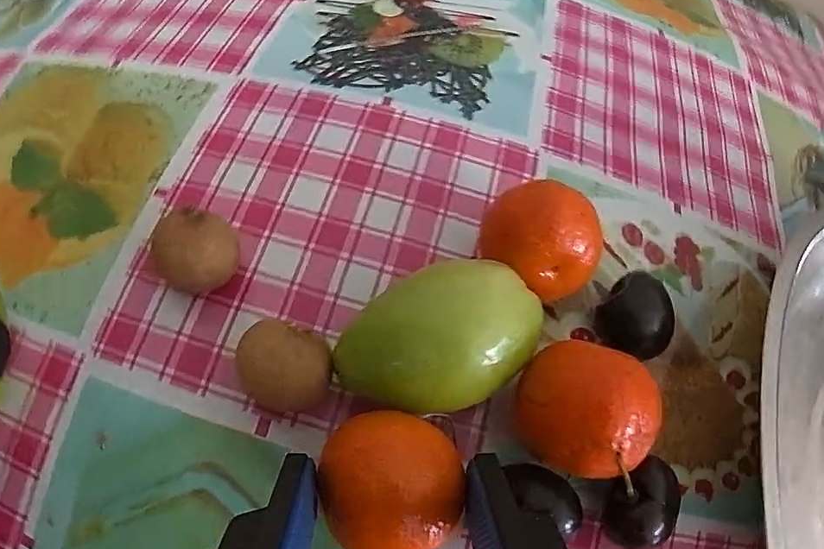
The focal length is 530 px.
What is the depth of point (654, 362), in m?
0.16
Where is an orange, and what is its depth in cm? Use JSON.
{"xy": [390, 475], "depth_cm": 11.3}
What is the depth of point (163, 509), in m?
0.13
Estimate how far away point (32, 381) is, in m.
0.14
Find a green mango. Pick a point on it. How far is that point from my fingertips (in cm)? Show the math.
Where the fingertips would meet: pixel (390, 480), depth ≈ 12.9 cm
Green mango: pixel (448, 335), depth ≈ 12.5 cm
Ahead = object depth - fingertip depth = 12.5 - 12.9 = -0.4 cm
Right of the fingertips ≈ 1.4 cm
Down from the fingertips ≈ -3.6 cm
Straight-line distance = sqrt(ahead^2 + right^2 + down^2) = sqrt((-0.4)^2 + 1.4^2 + (-3.6)^2) = 3.9 cm
